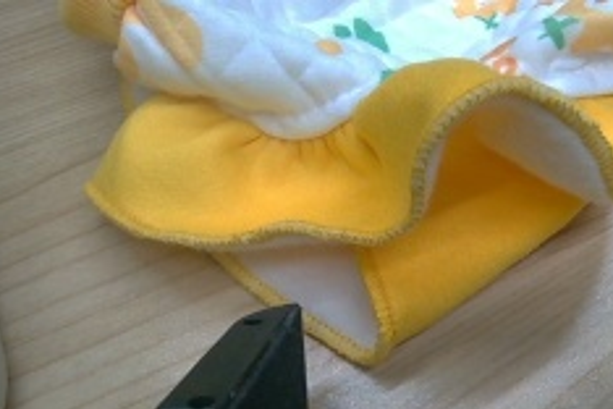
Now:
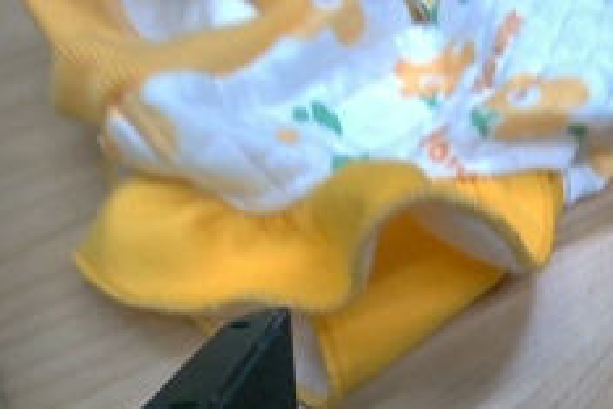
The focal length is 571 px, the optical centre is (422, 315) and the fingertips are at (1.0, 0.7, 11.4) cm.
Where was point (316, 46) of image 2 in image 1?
out of view
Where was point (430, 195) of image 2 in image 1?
[515, 86]
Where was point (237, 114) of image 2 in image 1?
[270, 21]
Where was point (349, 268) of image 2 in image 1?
[408, 185]
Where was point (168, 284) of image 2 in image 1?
[192, 215]
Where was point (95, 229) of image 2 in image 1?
[109, 154]
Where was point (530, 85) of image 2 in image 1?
out of view
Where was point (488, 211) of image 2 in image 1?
[580, 113]
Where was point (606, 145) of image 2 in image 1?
out of view
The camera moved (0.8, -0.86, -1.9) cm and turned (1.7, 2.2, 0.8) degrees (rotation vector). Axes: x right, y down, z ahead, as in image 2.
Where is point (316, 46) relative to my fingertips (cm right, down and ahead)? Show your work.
Match in image 1: out of view, so can't triangulate
Depth by eye ≈ 15.4 cm
Right of the camera = (x − centre x) × depth ÷ focal length = (316 − 422) × 15.4 ÷ 571 = -2.9 cm
Down from the camera = (y − centre y) × depth ÷ focal length = (46 − 315) × 15.4 ÷ 571 = -7.3 cm
Offset = (right, down, depth) − fingertips = (-2.9, -7.3, 15.4) − (1.0, 0.7, 11.4) = (-3.9, -8.0, 4.0) cm
Is that point where the fingertips would close? no
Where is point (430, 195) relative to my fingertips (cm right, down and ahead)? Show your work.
Match in image 1: (515, 86)
Lens distortion: small
Corrected for the turn = (515, 86) rotated by (-1.7, -2.2, -0.8) degrees = (489, 106)
Parallax in y = 106 − 195 = -89 px
Pixels from centre = 106 − 315 = -209 px
Depth = (focal length × move down − pixels from centre × move ahead) ÷ parallax = (571 × (-0.86) − (-209) × (-1.9)) ÷ (-89) = (-491.06 − 397.1) ÷ (-89) = -888.16 ÷ (-89) = 10.0 cm
Right of the camera = (x − centre x) × depth ÷ focal length = (430 − 422) × 10.0 ÷ 571 = 0.1 cm
Down from the camera = (y − centre y) × depth ÷ focal length = (195 − 315) × 10.0 ÷ 571 = -2.1 cm
Offset = (right, down, depth) − fingertips = (0.1, -2.1, 10.0) − (1.0, 0.7, 11.4) = (-0.9, -2.8, -1.4) cm
Is that point where the fingertips would close? no
